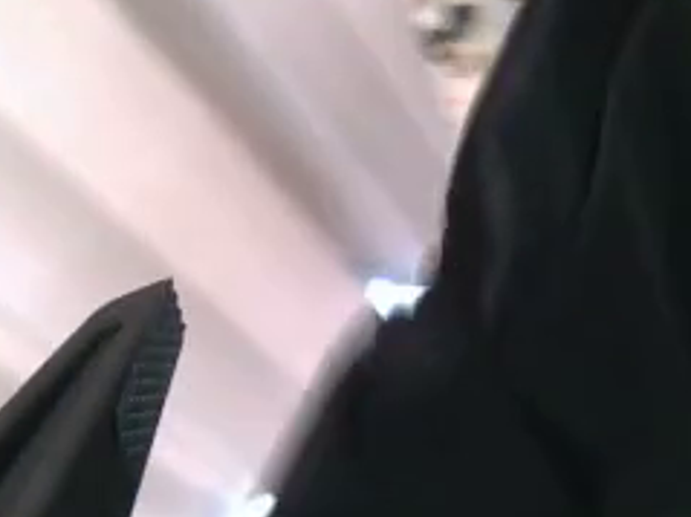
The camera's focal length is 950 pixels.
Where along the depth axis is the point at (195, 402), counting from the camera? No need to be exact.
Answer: 49 in.
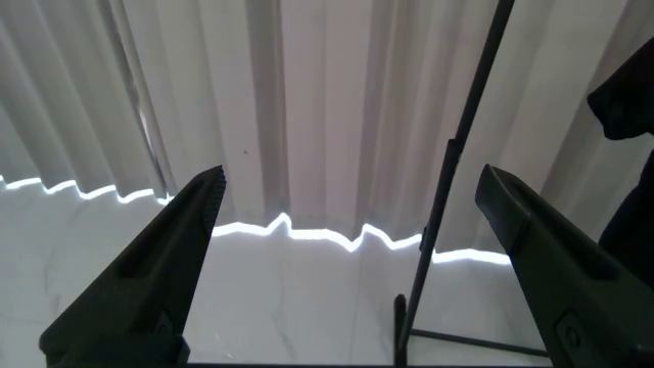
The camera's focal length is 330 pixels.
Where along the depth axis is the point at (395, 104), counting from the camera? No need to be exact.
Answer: 42 in.
